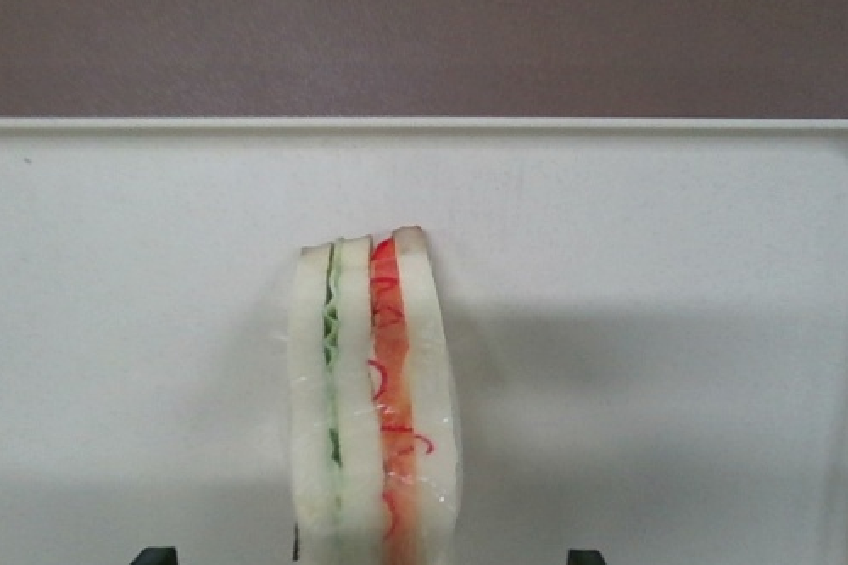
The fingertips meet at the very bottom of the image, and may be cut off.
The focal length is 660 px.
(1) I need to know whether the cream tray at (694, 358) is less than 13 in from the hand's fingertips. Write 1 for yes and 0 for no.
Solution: 1
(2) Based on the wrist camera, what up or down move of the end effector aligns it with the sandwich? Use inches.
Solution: up: 0.7 in
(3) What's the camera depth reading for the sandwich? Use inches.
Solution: 7.2 in
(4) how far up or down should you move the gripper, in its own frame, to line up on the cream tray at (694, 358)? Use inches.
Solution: up: 1.3 in
